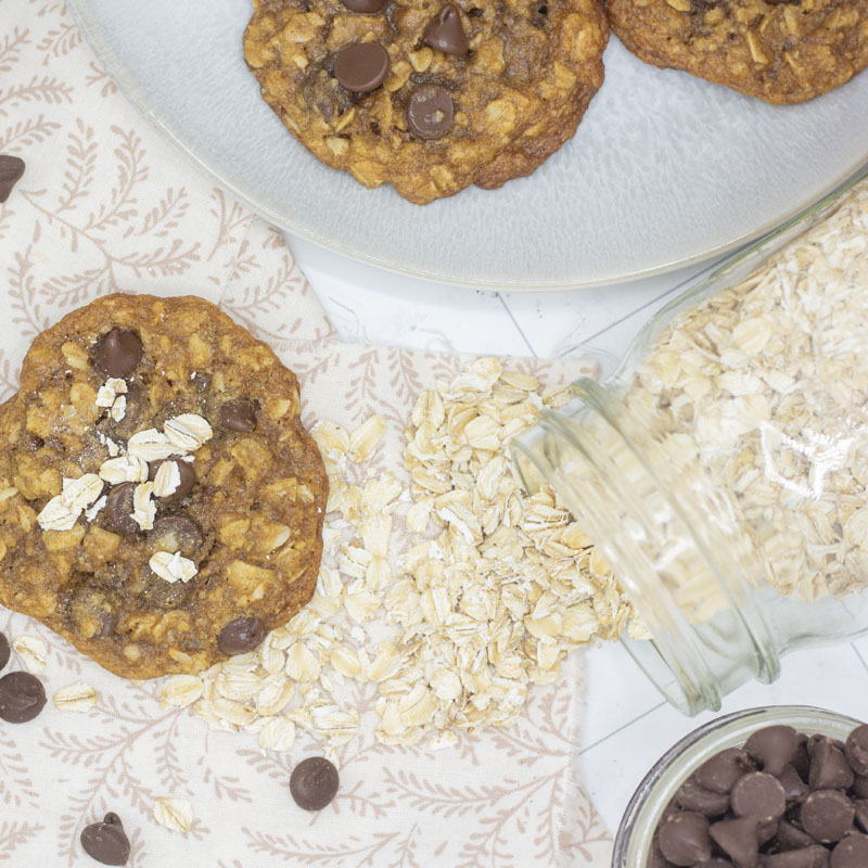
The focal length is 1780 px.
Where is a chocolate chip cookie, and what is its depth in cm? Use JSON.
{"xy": [150, 487], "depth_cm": 37.4}
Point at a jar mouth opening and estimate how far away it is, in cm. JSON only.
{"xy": [660, 547], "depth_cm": 33.5}
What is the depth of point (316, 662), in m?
0.387
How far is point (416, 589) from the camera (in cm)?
38.8
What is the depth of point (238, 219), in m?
0.392
